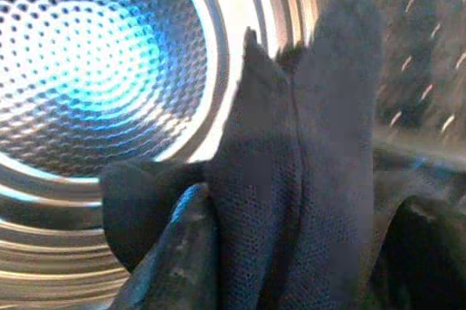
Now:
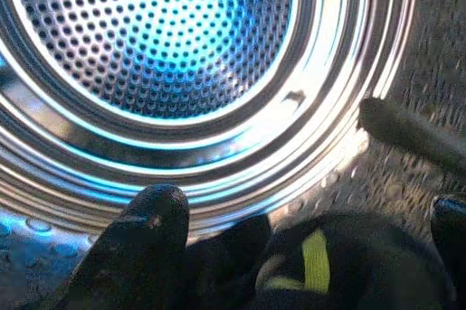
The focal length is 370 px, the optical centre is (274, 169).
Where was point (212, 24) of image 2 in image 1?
[137, 73]
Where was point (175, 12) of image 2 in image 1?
[98, 71]
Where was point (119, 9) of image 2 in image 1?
[44, 83]
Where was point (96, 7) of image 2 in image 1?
[20, 87]
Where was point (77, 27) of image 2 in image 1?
[6, 111]
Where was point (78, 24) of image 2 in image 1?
[6, 108]
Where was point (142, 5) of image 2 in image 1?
[65, 74]
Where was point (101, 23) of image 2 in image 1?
[29, 100]
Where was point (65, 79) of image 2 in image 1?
[8, 164]
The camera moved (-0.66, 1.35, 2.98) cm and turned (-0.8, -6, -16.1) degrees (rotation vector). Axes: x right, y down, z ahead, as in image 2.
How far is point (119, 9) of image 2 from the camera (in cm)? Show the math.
Same point in image 1: (44, 83)
Lens distortion: small
With the camera's turn undone = (44, 83) rotated by (0.8, 6, 16.1) degrees = (124, 30)
Disparity in y = 30 − 9 = 21 px
Pixels from centre = 30 − 169 = -139 px
Depth = (focal length × move down − pixels from centre × move ahead) / disparity = (370 × 1.35 − (-139) × 2.98) / 21 = (499.5 − (-414.22)) / 21 = 913.72 / 21 = 43.5 cm
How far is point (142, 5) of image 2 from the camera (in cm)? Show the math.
Same point in image 1: (65, 74)
Lens distortion: small
With the camera's turn undone = (65, 74) rotated by (0.8, 6, 16.1) degrees = (145, 26)
Disparity in y = 26 − 5 = 21 px
Pixels from centre = 26 − 169 = -143 px
Depth = (focal length × move down − pixels from centre × move ahead) / disparity = (370 × 1.35 − (-143) × 2.98) / 21 = (499.5 − (-426.14)) / 21 = 925.64 / 21 = 44.1 cm
